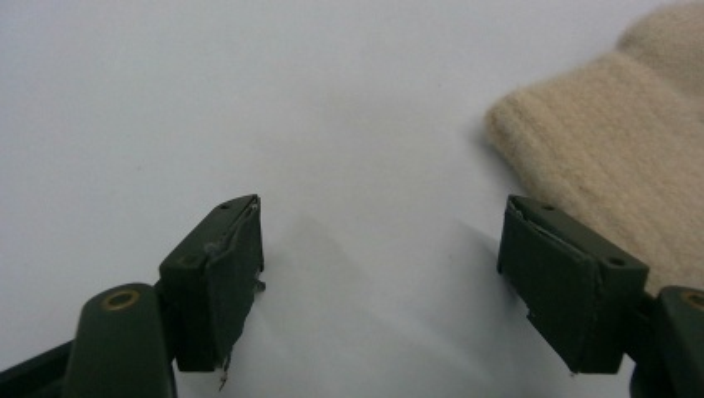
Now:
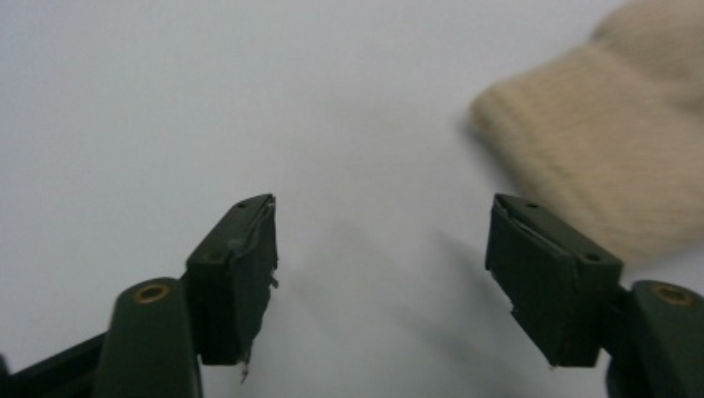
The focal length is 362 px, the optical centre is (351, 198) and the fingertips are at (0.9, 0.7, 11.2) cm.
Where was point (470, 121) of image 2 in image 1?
[484, 132]
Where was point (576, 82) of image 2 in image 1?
[605, 94]
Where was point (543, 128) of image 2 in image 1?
[568, 143]
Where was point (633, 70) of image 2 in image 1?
[667, 83]
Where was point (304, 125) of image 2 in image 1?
[298, 124]
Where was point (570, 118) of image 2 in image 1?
[597, 133]
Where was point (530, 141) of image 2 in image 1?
[553, 157]
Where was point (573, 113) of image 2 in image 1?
[601, 128]
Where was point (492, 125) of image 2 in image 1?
[510, 137]
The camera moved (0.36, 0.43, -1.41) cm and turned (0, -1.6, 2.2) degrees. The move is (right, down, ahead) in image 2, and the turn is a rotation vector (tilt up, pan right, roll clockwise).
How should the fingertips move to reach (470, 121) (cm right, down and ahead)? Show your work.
Same point in image 1: (484, 132)
Lens distortion: small
Without the rotation = (484, 132) rotated by (0, 1.6, -2.2) degrees = (493, 126)
Parallax in x = 493 − 470 = 23 px
Pixels from centre = 493 − 351 = 142 px
Depth = (focal length × move right − pixels from centre × move ahead) ÷ parallax = (362 × 0.36 − 142 × (-1.41)) ÷ 23 = (130.32 − (-200.22)) ÷ 23 = 330.54 ÷ 23 = 14.4 cm
Right of the camera = (x − centre x) × depth ÷ focal length = (470 − 351) × 14.4 ÷ 362 = 4.7 cm
Down from the camera = (y − centre y) × depth ÷ focal length = (121 − 198) × 14.4 ÷ 362 = -3.1 cm
Offset = (right, down, depth) − fingertips = (4.7, -3.1, 14.4) − (0.9, 0.7, 11.2) = (3.8, -3.8, 3.2) cm
If I closed now, would that point be between the fingertips? no
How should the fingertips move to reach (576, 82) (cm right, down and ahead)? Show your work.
Same point in image 1: (605, 94)
Lens distortion: small
Without the rotation = (605, 94) rotated by (0, 1.6, -2.2) degrees = (616, 82)
Parallax in x = 616 − 576 = 40 px
Pixels from centre = 616 − 351 = 265 px
Depth = (focal length × move right − pixels from centre × move ahead) ÷ parallax = (362 × 0.36 − 265 × (-1.41)) ÷ 40 = (130.32 − (-373.65)) ÷ 40 = 503.97 ÷ 40 = 12.6 cm
Right of the camera = (x − centre x) × depth ÷ focal length = (576 − 351) × 12.6 ÷ 362 = 7.8 cm
Down from the camera = (y − centre y) × depth ÷ focal length = (82 − 198) × 12.6 ÷ 362 = -4.0 cm
Offset = (right, down, depth) − fingertips = (7.8, -4.0, 12.6) − (0.9, 0.7, 11.2) = (6.9, -4.7, 1.4) cm
If I closed now, would that point be between the fingertips? no
